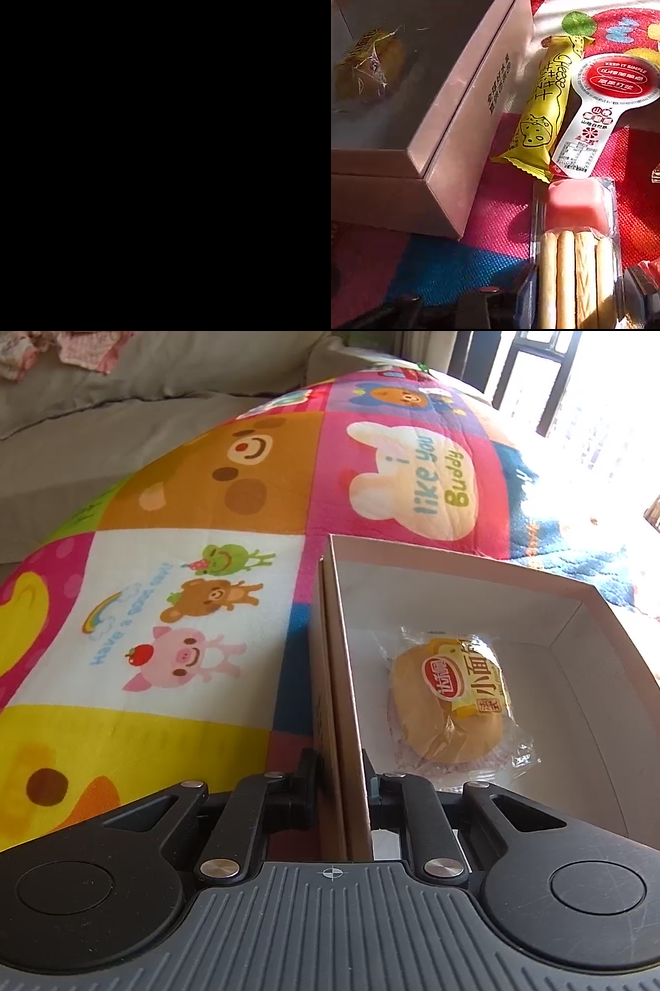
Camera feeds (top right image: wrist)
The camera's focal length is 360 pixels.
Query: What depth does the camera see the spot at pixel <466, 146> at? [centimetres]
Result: 19.0
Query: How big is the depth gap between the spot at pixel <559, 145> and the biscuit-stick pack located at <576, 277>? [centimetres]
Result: 8.0
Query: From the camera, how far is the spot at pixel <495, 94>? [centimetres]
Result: 22.5
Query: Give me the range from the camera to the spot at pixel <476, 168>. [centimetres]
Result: 20.5
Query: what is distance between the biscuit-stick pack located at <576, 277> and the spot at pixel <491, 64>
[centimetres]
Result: 13.9
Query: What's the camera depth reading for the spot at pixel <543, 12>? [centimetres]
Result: 32.6
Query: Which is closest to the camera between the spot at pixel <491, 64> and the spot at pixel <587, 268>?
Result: spot at pixel <587, 268>
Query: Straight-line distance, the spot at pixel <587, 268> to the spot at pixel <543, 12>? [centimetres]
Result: 27.4
